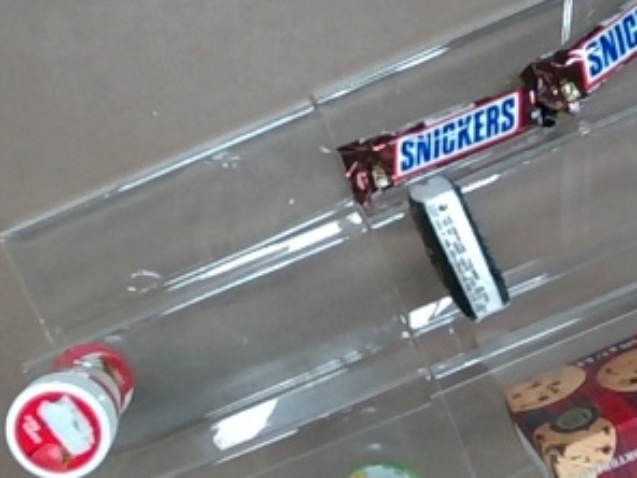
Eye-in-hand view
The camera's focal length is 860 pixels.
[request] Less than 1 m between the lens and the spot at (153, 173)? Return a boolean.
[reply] true
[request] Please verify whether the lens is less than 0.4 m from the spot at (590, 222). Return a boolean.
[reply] false
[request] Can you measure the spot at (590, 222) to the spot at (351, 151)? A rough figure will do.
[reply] 0.19 m
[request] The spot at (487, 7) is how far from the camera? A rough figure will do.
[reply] 0.57 m
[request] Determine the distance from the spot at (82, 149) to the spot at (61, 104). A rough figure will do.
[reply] 0.03 m
